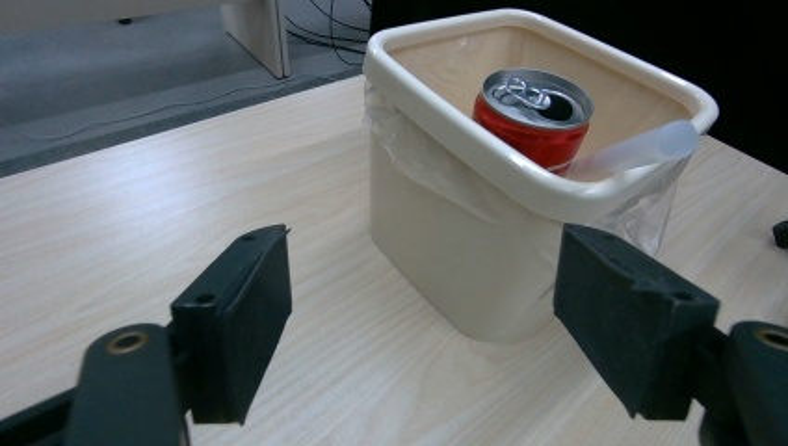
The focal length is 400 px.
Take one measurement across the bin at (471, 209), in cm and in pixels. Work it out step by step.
Real size ≈ 18.5 cm
Opposite edges: (367, 114), (659, 243)
Size in the image = sqrt((659 - 367)^2 + (243 - 114)^2) = 319 px
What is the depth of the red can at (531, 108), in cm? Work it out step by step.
Real size ≈ 5.5 cm
Opposite edges: (485, 80), (580, 139)
Size in the image = sqrt((580 - 485)^2 + (139 - 80)^2) = 112 px
Distance from the camera = focal length * real size / size in the image = 400 * 5.5 / 112 = 19.6 cm
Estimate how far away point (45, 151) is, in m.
1.295
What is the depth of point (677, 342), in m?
0.065
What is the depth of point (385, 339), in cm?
26.7
